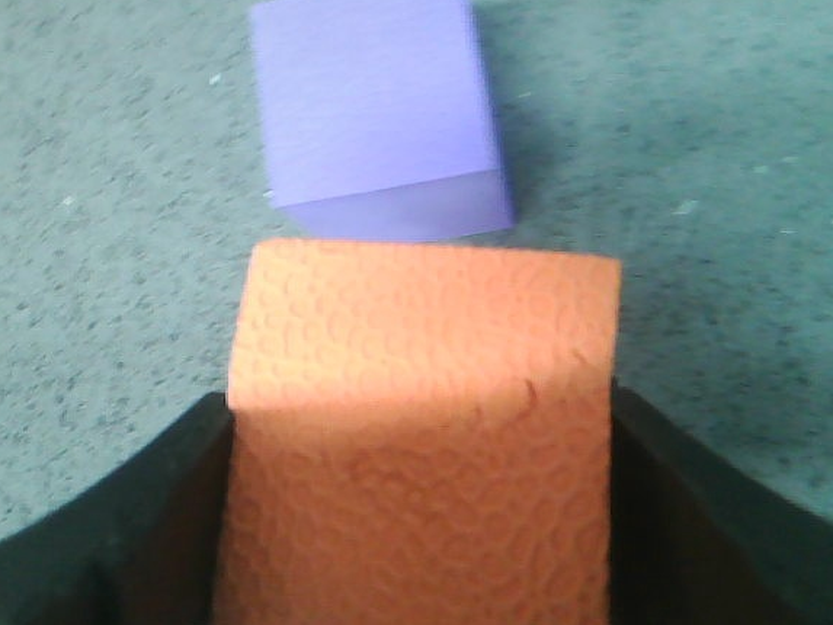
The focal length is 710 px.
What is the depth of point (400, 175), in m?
0.184
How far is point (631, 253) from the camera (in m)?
0.227
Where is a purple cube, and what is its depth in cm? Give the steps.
Location: (377, 115)
Opposite edges: (263, 136), (487, 92)
Size in pixels = √((487 − 263)² + (136 − 92)²) = 228 px
Real size ≈ 6.2 cm
Distance = focal length × real size ÷ size in pixels = 710 × 6.2 ÷ 228 = 19.3 cm
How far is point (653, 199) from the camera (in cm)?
22.8
